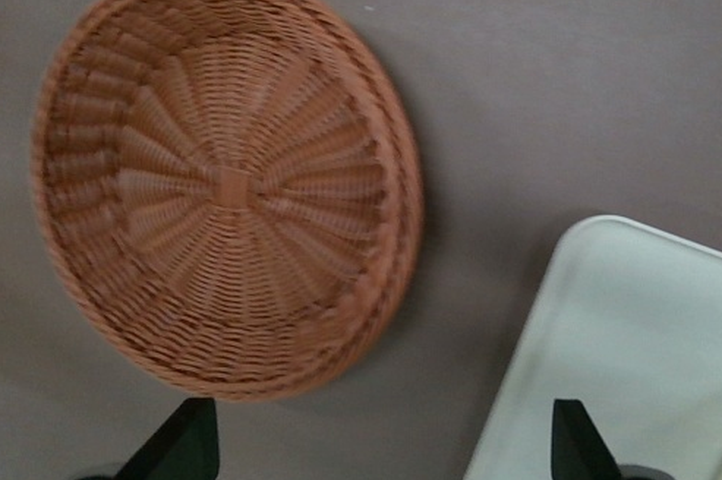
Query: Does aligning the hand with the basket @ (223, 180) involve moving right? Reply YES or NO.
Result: NO.
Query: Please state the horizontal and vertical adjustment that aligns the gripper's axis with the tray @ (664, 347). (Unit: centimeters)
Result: Right by 16.9 cm, then down by 6.6 cm.
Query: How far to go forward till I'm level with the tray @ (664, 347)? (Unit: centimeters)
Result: 20.7 cm.
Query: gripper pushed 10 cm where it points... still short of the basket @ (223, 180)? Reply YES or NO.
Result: YES.
